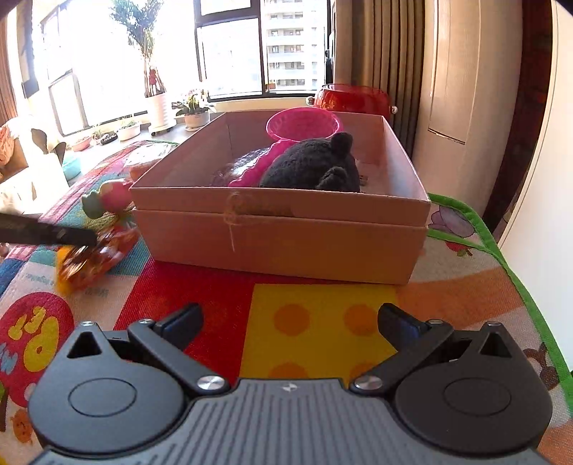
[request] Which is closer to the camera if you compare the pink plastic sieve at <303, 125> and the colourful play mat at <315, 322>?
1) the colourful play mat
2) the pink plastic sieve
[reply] 1
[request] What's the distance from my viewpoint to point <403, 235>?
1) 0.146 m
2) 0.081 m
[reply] 1
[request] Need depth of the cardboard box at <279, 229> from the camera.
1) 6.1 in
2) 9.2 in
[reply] 1
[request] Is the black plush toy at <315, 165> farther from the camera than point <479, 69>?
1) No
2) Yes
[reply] 1
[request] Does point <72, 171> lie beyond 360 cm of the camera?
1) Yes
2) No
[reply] 2
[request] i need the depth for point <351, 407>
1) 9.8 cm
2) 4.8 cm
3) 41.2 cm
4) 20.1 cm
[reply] 2
